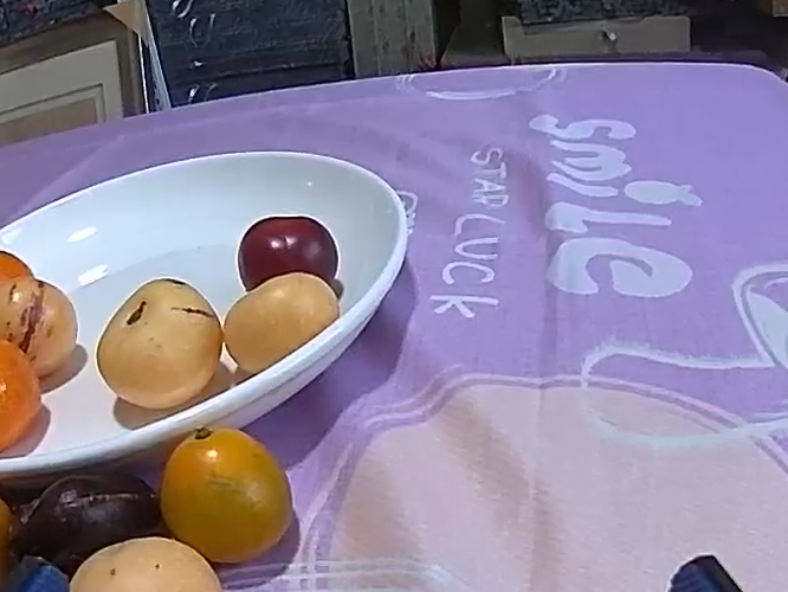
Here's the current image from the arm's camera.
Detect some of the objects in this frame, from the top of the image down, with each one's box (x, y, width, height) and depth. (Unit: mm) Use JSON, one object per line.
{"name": "brown potato", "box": [224, 272, 116, 103], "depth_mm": 242}
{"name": "brown potato", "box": [96, 279, 126, 131], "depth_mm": 241}
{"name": "yellow round fruit", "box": [159, 429, 133, 135], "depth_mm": 192}

